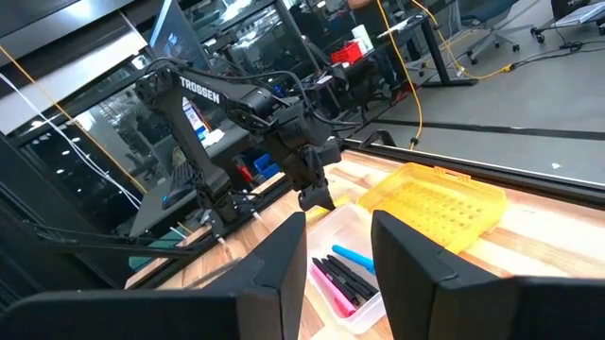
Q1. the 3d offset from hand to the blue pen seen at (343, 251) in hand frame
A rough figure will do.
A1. 4 cm right, 23 cm down and 30 cm forward, relative to the hand.

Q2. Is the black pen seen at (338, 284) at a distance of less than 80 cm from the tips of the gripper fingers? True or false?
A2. True.

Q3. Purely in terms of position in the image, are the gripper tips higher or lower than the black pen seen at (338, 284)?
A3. In the image, the gripper tips appear higher than the black pen seen at (338, 284).

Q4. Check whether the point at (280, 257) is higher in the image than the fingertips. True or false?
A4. False.

